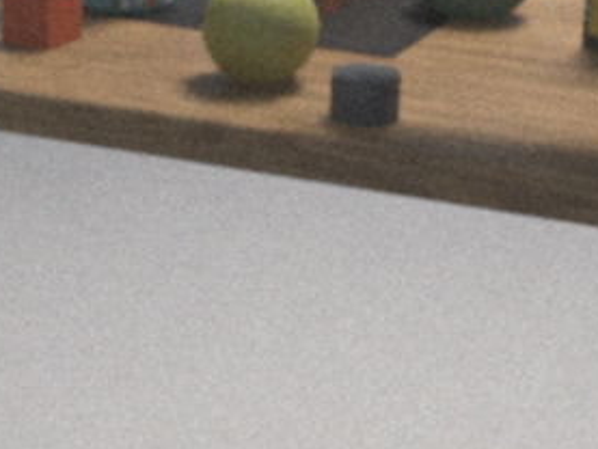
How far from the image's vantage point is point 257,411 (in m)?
2.392

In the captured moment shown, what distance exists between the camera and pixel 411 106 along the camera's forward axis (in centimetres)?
102.9

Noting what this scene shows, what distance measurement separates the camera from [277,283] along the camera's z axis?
9.255ft

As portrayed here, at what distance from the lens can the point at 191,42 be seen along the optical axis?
1154mm

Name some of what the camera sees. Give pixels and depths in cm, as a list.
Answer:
- cube [42, 14]: 111.2 cm
- cylinder [365, 93]: 98.0 cm

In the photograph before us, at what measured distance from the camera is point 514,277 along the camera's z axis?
113.67 inches

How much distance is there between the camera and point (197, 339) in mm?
2604
